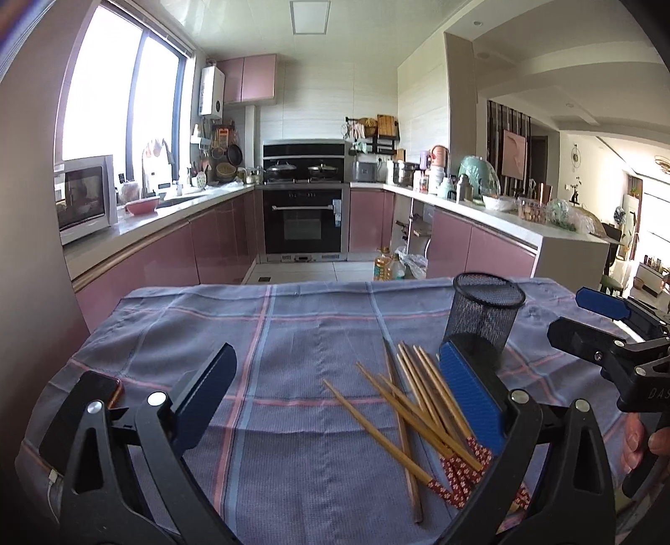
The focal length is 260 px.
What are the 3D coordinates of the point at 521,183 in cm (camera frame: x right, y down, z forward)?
(279.5, -132.5, 300.8)

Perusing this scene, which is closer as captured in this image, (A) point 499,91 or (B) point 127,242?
(B) point 127,242

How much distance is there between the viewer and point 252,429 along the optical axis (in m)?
0.19

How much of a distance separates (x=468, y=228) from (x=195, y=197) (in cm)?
168.4

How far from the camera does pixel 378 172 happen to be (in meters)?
2.70

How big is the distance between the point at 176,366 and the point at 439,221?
1.41m

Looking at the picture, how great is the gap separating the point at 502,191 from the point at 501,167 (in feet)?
1.16

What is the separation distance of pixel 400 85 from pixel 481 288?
10.024 feet

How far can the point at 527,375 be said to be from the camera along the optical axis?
232 mm

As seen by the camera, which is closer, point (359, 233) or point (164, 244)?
point (164, 244)

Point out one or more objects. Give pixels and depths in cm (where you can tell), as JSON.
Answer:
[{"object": "phone", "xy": [70, 420]}, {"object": "plaid cloth", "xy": [292, 335], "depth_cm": 32.2}]

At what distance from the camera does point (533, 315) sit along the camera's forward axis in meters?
0.35

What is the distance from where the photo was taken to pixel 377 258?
2.02m

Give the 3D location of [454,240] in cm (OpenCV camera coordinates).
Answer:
(59.3, -15.4, 120.5)

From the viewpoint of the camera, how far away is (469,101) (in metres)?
1.49

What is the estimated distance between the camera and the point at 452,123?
1556 mm

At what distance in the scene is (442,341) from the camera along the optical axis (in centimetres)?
30.1

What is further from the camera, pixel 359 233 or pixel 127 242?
pixel 359 233
